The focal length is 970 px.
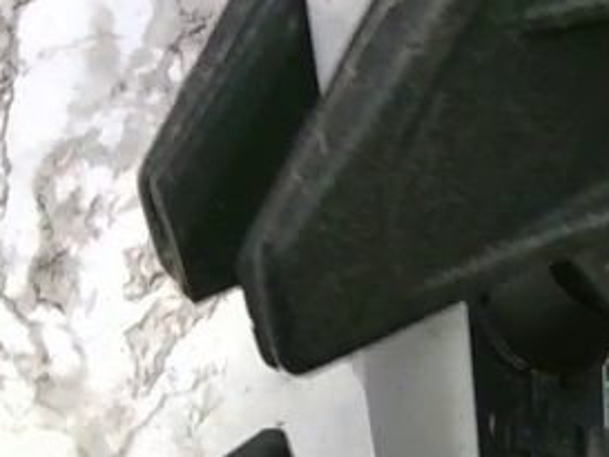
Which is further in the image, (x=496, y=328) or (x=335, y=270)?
(x=496, y=328)

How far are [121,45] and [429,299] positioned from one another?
394 mm

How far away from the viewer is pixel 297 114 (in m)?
0.10

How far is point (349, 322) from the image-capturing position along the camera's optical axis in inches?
3.39

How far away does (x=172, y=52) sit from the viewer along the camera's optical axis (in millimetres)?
471

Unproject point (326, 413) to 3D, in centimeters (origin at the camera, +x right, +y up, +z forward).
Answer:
(1.0, -7.4, 38.8)

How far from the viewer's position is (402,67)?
0.265 ft

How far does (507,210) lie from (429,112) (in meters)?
0.01

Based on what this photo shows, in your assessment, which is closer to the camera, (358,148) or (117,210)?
(358,148)

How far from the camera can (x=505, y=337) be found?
0.41 metres

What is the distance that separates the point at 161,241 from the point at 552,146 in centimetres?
3.9

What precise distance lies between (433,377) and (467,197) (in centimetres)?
2.4

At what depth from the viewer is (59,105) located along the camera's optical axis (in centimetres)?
43.4

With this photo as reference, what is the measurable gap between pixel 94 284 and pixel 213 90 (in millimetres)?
305

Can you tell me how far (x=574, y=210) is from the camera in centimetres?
9.7

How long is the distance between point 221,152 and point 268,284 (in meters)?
0.02

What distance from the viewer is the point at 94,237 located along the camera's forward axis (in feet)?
1.32

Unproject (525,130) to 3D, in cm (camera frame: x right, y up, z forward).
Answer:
(2.1, 0.9, 9.0)

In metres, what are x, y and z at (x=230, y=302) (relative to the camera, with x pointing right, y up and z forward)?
(-0.028, -0.031, 0.404)

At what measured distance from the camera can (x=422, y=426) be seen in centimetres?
10.5
